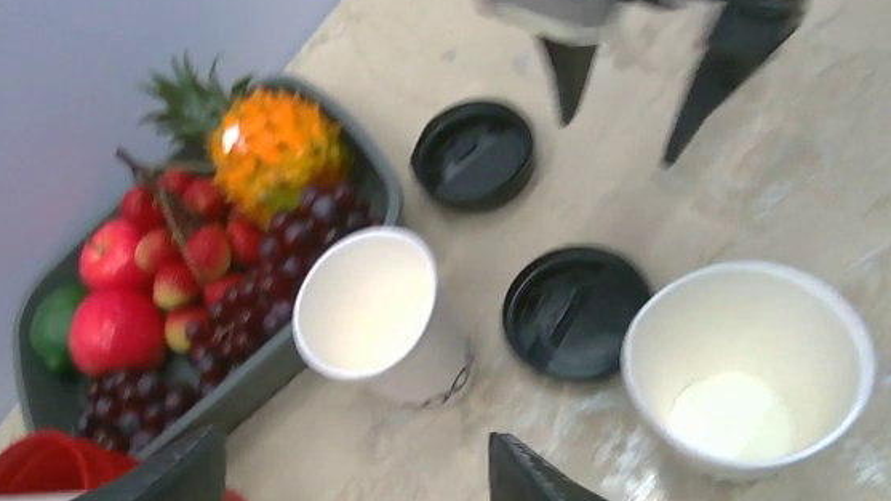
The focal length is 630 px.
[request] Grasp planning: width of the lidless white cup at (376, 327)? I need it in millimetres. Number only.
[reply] 83
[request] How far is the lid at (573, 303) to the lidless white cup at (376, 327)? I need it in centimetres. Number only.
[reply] 12.9
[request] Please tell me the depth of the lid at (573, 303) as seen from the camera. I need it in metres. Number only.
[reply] 0.403
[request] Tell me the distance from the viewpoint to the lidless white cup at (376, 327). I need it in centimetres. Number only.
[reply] 38.4
